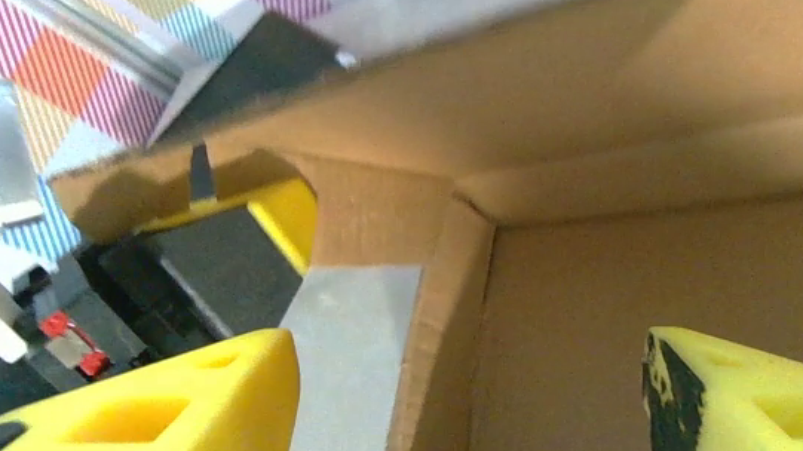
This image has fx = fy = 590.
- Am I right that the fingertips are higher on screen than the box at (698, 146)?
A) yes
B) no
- B
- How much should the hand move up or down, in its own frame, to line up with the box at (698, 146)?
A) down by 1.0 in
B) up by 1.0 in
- A
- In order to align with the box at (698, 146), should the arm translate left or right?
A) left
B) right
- B
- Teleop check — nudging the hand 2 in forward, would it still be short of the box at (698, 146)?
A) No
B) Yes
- B
